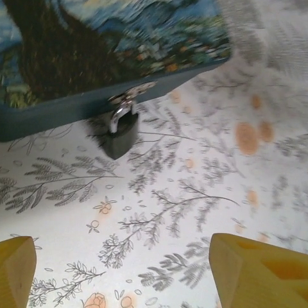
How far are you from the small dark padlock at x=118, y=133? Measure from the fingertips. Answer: 0.097 meters
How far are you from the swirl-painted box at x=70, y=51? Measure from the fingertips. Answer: 0.091 meters
